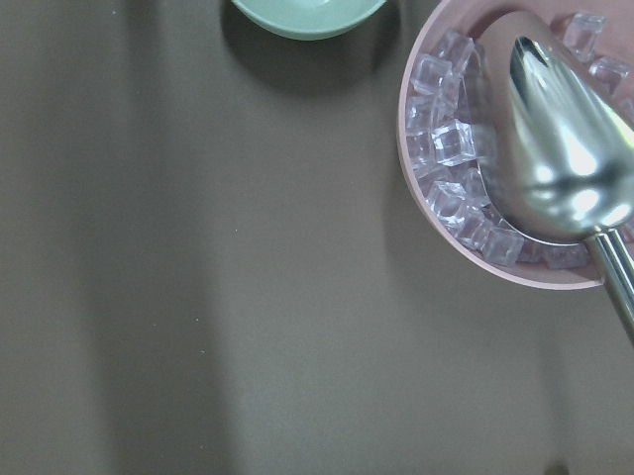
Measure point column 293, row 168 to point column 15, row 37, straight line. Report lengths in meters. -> ~0.224 meters
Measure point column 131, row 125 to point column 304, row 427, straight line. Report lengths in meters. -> ~0.264 meters
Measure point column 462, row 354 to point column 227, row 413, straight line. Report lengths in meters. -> ~0.187 meters
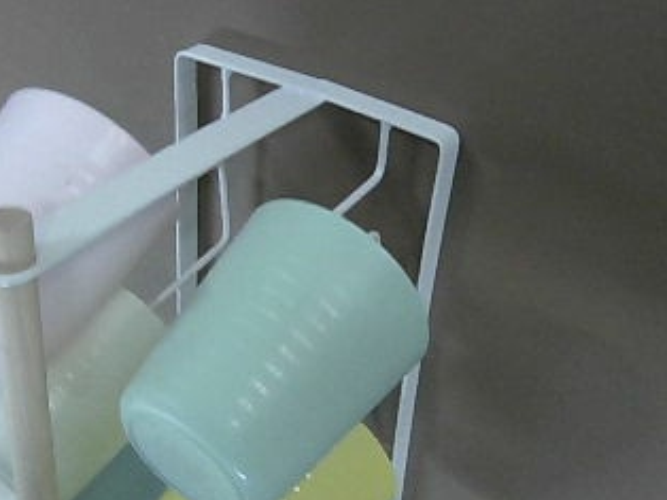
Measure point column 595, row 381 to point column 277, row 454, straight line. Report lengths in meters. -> ~0.168 meters
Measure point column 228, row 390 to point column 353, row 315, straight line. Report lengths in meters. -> ~0.046 meters
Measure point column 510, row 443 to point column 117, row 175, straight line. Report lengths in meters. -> ~0.212 meters
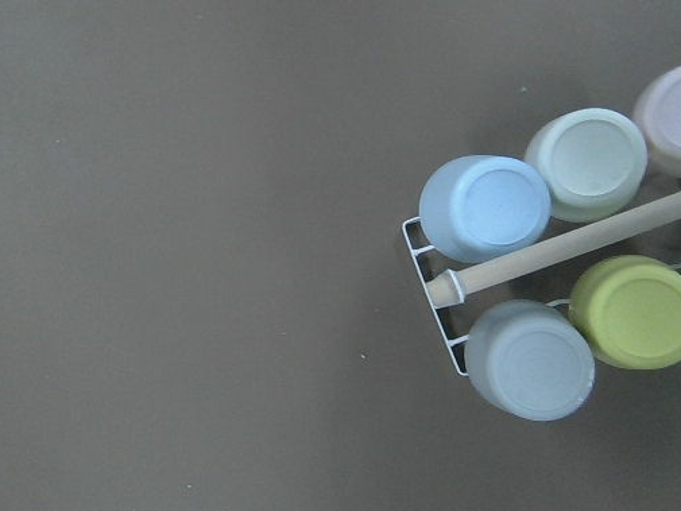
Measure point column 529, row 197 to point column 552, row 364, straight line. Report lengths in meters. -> ~0.093 meters
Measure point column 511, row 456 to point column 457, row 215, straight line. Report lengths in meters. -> ~0.234 meters
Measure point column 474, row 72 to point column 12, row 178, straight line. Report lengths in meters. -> ~0.422 meters
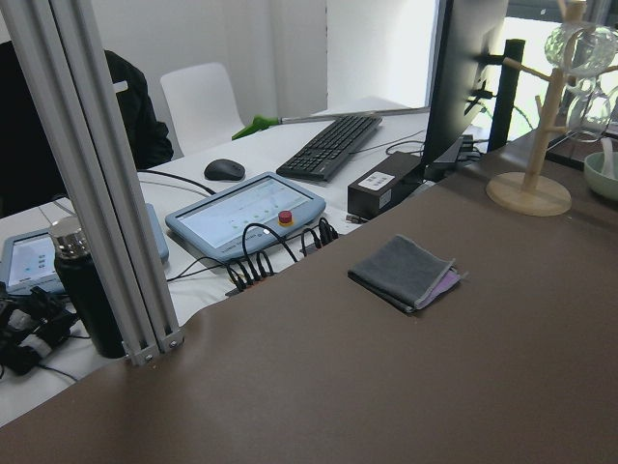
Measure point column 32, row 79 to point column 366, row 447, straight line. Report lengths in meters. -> ~0.466 meters
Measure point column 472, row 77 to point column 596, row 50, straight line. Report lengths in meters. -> ~0.281 meters
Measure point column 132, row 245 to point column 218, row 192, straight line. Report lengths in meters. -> ~0.519 meters
